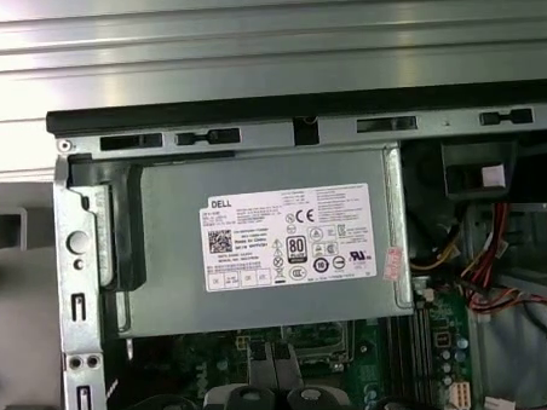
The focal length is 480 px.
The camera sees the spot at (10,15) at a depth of 35.7 cm.
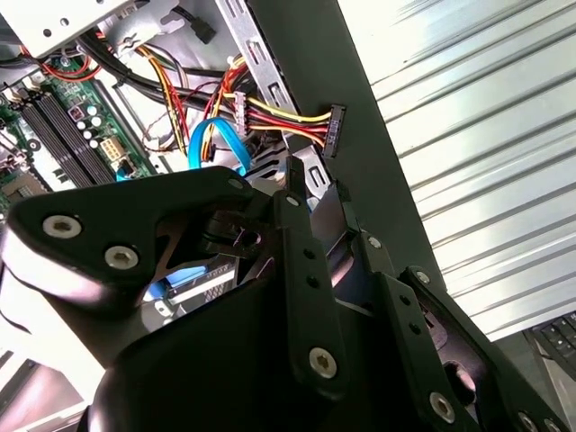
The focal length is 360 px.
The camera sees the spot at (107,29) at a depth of 25.3 cm.
